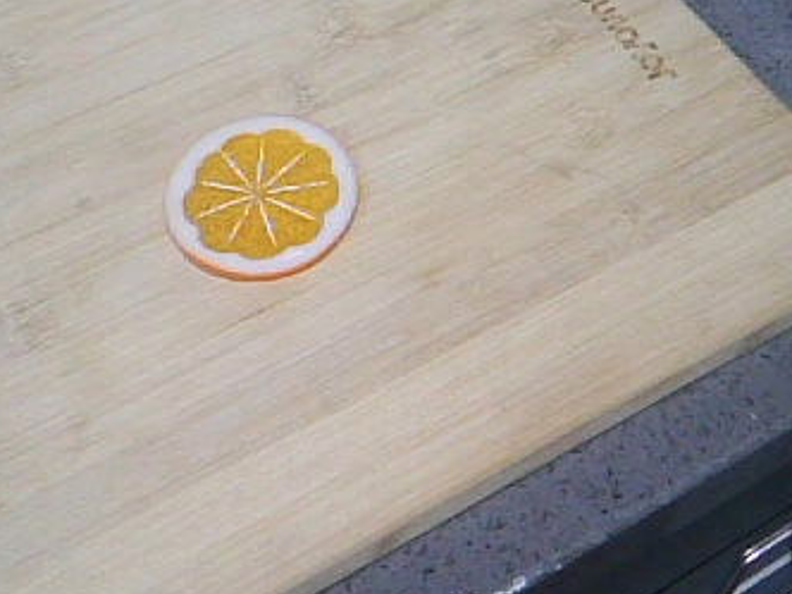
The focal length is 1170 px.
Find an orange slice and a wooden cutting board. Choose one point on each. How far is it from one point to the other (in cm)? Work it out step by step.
Orange slice: at (263, 189), depth ~ 35.0 cm
Wooden cutting board: at (597, 213), depth ~ 34.6 cm
Difference across the image ~ 10.0 cm
Depth difference = 35.0 - 34.6 = 0.4 cm
Distance = sqrt(difference across the image**2 + depth difference**2) = sqrt(10.0**2 + 0.4**2) = 10.0 cm
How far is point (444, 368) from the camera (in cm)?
31.9
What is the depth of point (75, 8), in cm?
39.9
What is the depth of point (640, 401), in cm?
31.7
